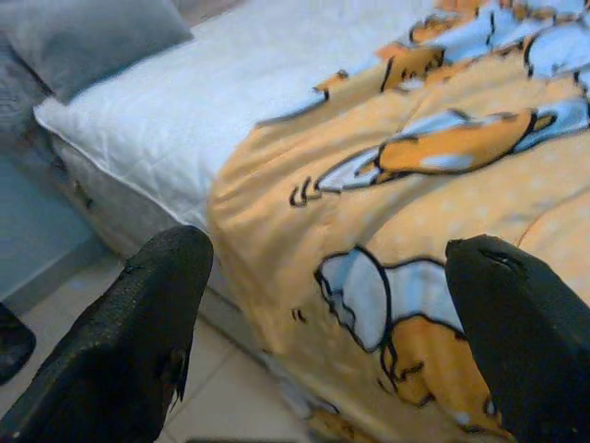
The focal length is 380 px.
depth of pixel (123, 214):
850 mm
camera-to-pixel (354, 18) distance:
824 mm
distance camera to pixel (491, 287):
81 mm
pixel (484, 41) depth estimate:
537 mm
pixel (434, 209) observed depth:
336 mm
proximity winner pixel (265, 394) vs pixel (519, 226):
pixel (519, 226)
real distance pixel (519, 226) to pixel (354, 18):
692 mm
